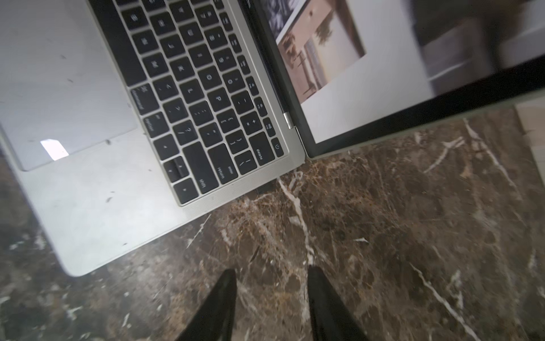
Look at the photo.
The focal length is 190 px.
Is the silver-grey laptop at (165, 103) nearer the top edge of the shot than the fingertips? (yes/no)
Yes.

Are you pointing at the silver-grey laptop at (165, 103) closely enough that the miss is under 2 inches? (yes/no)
no

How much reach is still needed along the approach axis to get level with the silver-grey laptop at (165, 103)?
Approximately 10.3 centimetres.

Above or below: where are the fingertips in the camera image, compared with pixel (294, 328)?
Above.

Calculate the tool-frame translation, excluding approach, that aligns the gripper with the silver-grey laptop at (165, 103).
Left by 9.0 centimetres, then up by 6.3 centimetres.

